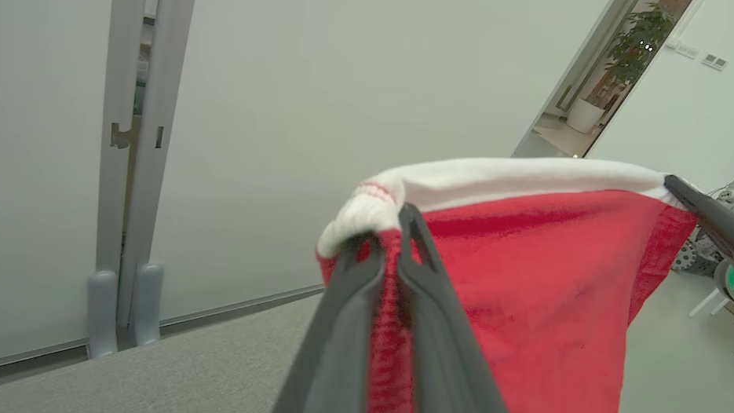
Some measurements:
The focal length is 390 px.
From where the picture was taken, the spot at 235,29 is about 19.8 inches away.
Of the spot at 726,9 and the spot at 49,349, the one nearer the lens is the spot at 49,349.
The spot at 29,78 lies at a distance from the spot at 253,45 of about 10.2 inches.
